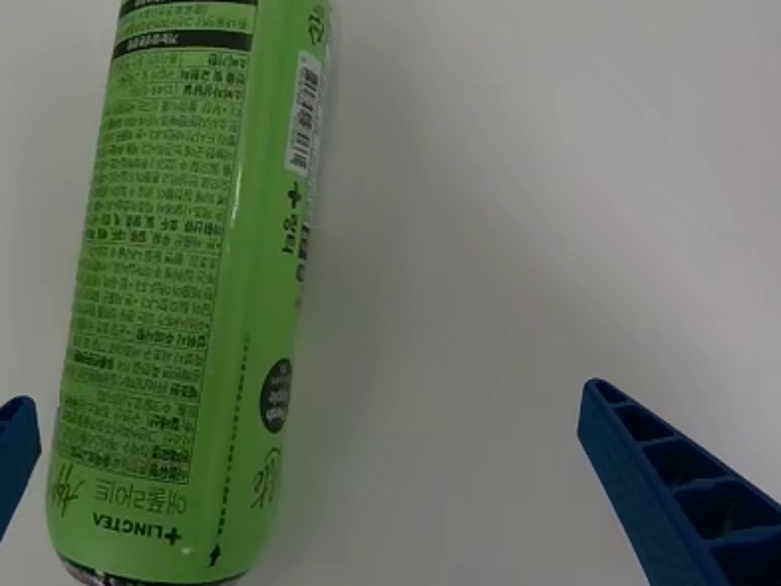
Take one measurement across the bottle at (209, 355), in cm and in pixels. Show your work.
Actual size ≈ 6.0 cm
Edge pixels: (68, 338), (293, 366)
Size in pixels = sqrt((293 - 68)^2 + (366 - 338)^2) = 227 px
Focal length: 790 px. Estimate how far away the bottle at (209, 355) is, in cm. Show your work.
Depth = focal length * actual size / size in pixels = 790 * 6.0 / 227 = 20.9 cm
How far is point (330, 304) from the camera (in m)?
0.24
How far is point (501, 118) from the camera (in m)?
0.24
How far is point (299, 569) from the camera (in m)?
0.23
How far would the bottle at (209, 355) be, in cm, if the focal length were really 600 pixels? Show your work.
Depth = focal length * actual size / size in pixels = 600 * 6.0 / 227 = 15.9 cm
